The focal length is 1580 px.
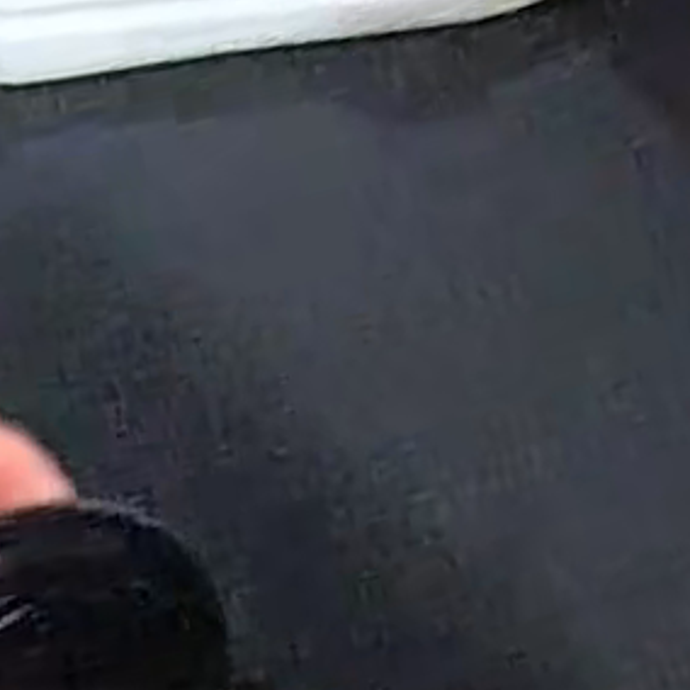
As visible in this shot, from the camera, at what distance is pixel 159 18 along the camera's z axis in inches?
19.95

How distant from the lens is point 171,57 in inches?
19.93

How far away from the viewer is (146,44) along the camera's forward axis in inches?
19.90

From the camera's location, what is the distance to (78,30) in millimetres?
502

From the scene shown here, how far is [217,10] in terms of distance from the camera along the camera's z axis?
1.658ft

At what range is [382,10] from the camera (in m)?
0.509

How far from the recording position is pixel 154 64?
0.508 meters

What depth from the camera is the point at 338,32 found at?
0.508 m
